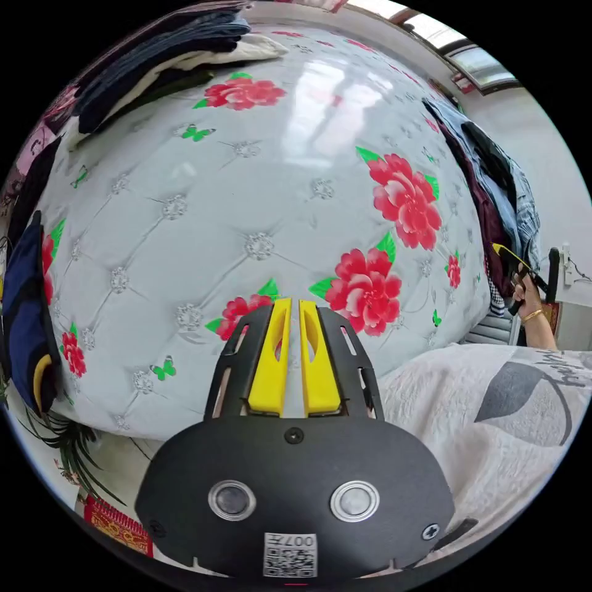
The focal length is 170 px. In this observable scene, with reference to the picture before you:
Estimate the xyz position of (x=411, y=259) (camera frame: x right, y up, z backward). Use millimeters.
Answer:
(204, 73, -266)

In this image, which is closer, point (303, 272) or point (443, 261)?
point (303, 272)

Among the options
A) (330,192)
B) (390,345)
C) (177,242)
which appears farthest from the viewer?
(390,345)

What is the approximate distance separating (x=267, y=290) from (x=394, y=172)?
32.4 centimetres

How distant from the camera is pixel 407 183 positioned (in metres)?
0.26

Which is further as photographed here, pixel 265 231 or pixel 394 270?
pixel 394 270

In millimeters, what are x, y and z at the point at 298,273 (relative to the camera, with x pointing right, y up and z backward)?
(1, 34, -217)

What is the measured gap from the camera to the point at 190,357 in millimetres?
187

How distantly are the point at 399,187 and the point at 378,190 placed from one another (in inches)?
2.51

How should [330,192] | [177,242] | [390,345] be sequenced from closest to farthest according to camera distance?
[177,242], [330,192], [390,345]

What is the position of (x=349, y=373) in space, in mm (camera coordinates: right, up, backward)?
(23, -33, -73)

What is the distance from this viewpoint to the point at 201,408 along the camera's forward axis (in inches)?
7.40

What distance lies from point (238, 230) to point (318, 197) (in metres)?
0.12

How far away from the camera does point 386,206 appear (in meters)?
0.24

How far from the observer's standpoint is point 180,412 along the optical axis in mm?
179

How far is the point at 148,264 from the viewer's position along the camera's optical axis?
0.544 ft

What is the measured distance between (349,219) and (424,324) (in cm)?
24.4

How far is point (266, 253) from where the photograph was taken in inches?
8.08

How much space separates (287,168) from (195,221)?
142mm

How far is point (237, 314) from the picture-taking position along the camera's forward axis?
7.93 inches

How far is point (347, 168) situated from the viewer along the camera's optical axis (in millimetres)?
223

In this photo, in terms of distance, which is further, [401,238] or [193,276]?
[401,238]

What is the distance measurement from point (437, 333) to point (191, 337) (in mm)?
448
